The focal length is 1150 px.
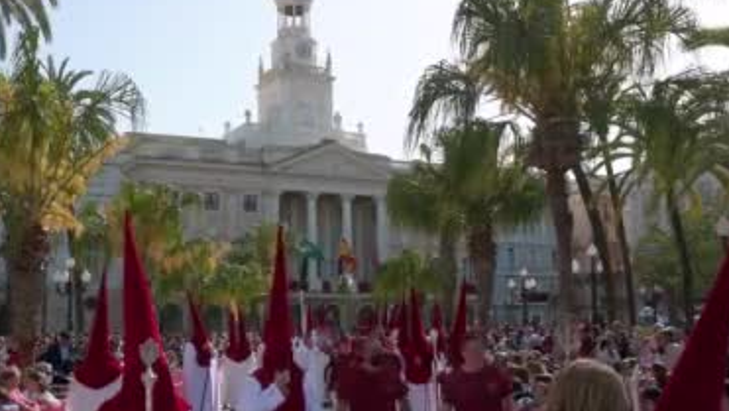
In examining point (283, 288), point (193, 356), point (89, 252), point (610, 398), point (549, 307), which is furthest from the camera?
point (549, 307)

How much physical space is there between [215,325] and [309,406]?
189ft

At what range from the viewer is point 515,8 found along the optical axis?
16386 mm

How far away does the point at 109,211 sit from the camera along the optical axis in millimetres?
31139

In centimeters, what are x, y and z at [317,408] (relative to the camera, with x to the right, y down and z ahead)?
(-38, 162, 913)

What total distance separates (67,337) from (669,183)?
709 inches

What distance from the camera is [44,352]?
897 inches

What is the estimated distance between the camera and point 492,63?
1616 centimetres

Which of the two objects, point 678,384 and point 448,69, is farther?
point 448,69

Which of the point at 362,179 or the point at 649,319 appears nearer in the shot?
the point at 649,319

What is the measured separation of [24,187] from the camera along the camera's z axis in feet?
53.7

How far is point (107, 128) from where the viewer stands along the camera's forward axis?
1734 cm

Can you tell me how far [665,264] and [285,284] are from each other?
50.0 meters

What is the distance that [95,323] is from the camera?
10.2m

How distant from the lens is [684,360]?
4140 millimetres

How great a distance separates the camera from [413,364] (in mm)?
16066

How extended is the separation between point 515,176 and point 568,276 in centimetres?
651

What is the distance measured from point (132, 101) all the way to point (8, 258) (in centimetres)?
314

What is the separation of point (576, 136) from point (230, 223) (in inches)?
2286

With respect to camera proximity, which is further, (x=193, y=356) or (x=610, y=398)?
(x=193, y=356)

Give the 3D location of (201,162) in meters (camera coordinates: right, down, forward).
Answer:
(-10.37, -2.75, 72.64)

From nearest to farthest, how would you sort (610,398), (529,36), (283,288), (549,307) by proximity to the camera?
(610,398)
(283,288)
(529,36)
(549,307)

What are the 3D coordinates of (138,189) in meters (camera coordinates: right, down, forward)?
(-6.77, -0.48, 34.12)
